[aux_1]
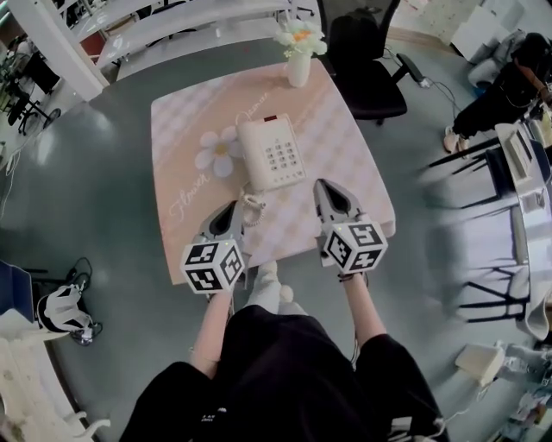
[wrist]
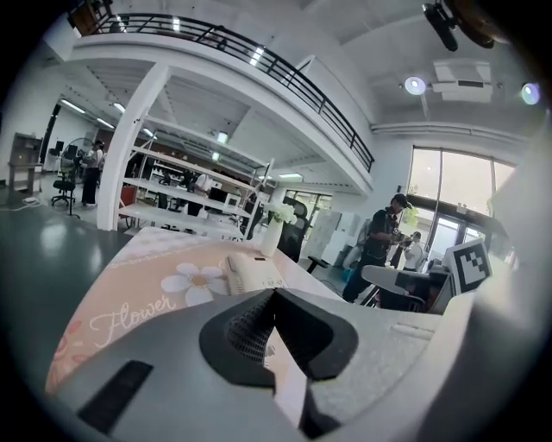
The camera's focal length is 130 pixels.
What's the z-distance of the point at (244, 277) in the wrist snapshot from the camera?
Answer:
In camera coordinates, the point at (244, 277) in the wrist snapshot has a depth of 0.25 meters.
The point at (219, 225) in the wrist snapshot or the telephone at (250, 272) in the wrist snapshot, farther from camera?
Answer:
For the point at (219, 225) in the wrist snapshot versus the telephone at (250, 272) in the wrist snapshot, the deeper object is the point at (219, 225) in the wrist snapshot.
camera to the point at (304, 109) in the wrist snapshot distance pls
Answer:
Measured from the camera, the point at (304, 109) in the wrist snapshot is 1.67 meters away.
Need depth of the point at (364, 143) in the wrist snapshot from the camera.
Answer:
The camera is separated from the point at (364, 143) in the wrist snapshot by 3.19 meters.
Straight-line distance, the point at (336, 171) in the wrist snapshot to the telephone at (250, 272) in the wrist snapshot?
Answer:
From the point at (336, 171) in the wrist snapshot to the telephone at (250, 272) in the wrist snapshot it is 3.81 meters.
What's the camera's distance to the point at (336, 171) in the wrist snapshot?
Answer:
The point at (336, 171) in the wrist snapshot sits 3.30 meters from the camera.
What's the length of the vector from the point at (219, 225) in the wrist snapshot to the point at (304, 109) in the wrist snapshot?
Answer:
As the crow flies, the point at (219, 225) in the wrist snapshot to the point at (304, 109) in the wrist snapshot is 2.38 meters.
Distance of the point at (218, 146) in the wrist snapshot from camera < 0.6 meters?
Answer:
No
